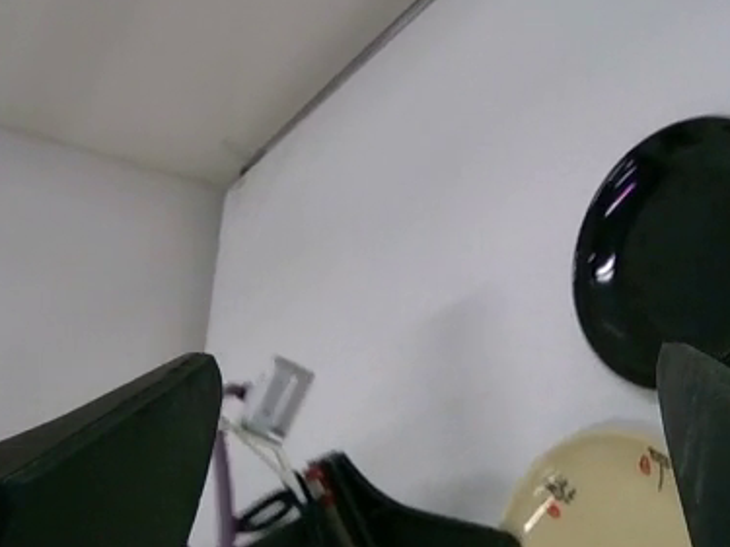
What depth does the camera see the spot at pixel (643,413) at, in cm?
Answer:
Approximately 40.5 centimetres.
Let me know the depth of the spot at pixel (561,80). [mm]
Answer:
Somewhere near 530 millimetres.
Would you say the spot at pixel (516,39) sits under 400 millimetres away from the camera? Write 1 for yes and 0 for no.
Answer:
0
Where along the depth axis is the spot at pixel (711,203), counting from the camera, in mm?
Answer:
Around 389 millimetres.
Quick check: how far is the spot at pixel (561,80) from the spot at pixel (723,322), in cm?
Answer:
About 23.5 centimetres apart.
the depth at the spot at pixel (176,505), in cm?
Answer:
About 13.1 centimetres from the camera.
